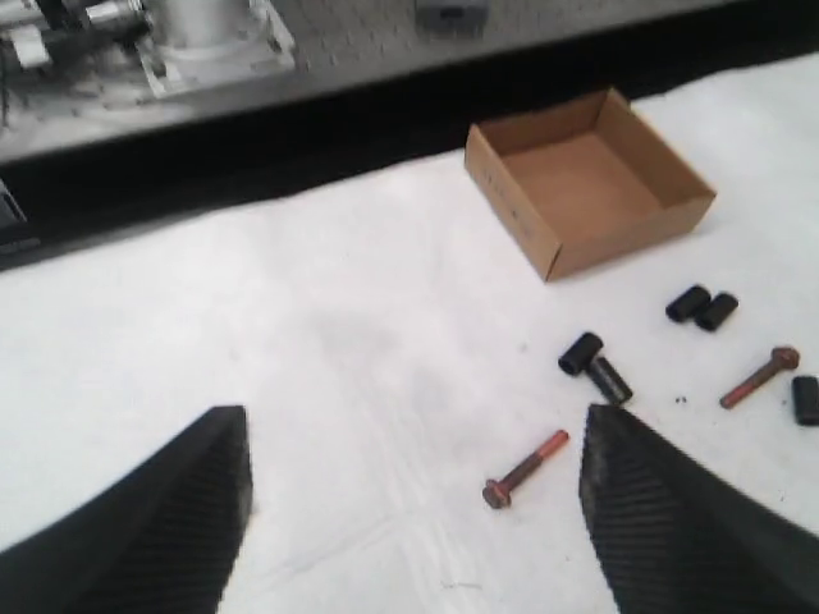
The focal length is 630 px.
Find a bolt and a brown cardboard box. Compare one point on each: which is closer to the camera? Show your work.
Bolt: pixel (783, 357), depth ≈ 44.5 cm
Brown cardboard box: pixel (584, 184), depth ≈ 54.4 cm
Depths: 44.5 < 54.4
Answer: bolt
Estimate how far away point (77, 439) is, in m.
0.40
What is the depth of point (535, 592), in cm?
36.4
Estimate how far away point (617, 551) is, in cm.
10.3
